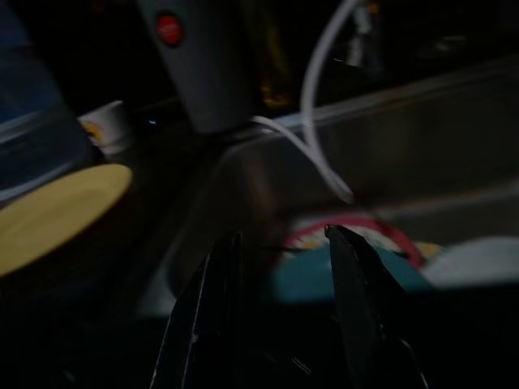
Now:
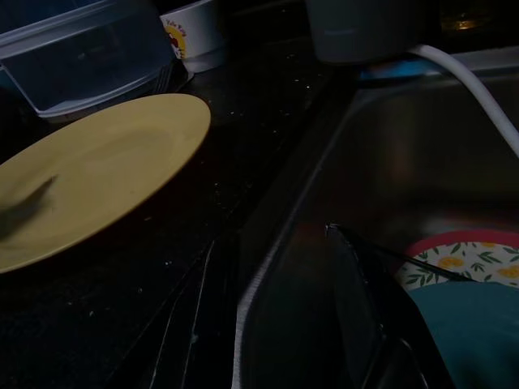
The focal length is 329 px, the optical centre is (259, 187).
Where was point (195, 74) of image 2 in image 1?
[111, 155]
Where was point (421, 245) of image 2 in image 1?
[290, 239]
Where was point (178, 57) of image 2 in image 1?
[96, 144]
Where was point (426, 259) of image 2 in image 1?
[296, 246]
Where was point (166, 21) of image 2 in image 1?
[84, 121]
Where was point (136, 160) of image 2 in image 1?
[80, 210]
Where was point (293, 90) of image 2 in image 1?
[182, 152]
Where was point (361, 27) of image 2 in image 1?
[217, 110]
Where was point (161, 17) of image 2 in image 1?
[79, 118]
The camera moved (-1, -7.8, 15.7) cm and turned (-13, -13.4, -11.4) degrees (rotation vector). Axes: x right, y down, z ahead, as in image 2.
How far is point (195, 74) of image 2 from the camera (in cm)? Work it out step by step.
In image 1: (111, 155)
Lens distortion: small
Corrected for the turn = (111, 155) rotated by (13, 13.4, 11.4) degrees = (207, 61)
Shift in y = 61 - 74 = -13 px
Pixels from centre = 61 - 187 = -126 px
Depth = (focal length * move down - pixels from centre * move ahead) / shift = (329 * (-7.8) - (-126) * 15.7) / (-13) = (-2566.2 - (-1978.2)) / (-13) = -588 / (-13) = 45.2 cm
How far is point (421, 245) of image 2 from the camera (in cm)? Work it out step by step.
In image 1: (290, 239)
Lens distortion: small
Corrected for the turn = (290, 239) rotated by (13, 13.4, 11.4) degrees = (366, 178)
Shift in y = 178 - 245 = -67 px
Pixels from centre = 178 - 187 = -9 px
Depth = (focal length * move down - pixels from centre * move ahead) / shift = (329 * (-7.8) - (-9) * 15.7) / (-67) = (-2566.2 - (-141.3)) / (-67) = -2424.9 / (-67) = 36.2 cm
